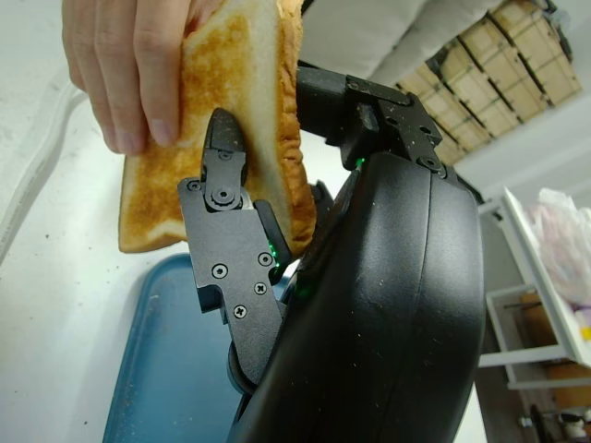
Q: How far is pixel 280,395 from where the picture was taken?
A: Around 5.3cm.
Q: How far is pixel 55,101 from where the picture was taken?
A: Around 23.8cm.
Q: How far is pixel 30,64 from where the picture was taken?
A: Around 23.7cm.
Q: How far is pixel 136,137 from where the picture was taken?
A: Around 13.5cm.
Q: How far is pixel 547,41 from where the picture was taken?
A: Around 243.5cm.
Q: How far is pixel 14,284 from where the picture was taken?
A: Around 16.9cm.
